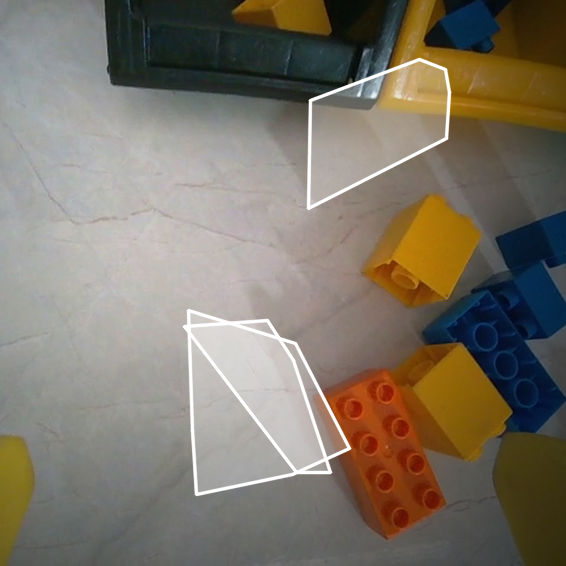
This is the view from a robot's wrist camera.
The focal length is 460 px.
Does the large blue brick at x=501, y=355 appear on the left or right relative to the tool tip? right
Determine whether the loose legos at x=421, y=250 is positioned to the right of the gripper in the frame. yes
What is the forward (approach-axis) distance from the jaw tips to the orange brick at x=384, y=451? roughly 77 mm
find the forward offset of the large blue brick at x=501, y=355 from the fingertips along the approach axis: roughly 112 mm
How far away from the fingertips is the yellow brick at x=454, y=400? roughly 131 mm
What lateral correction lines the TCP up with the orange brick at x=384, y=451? right by 53 mm
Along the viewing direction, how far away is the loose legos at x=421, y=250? roughly 204 mm
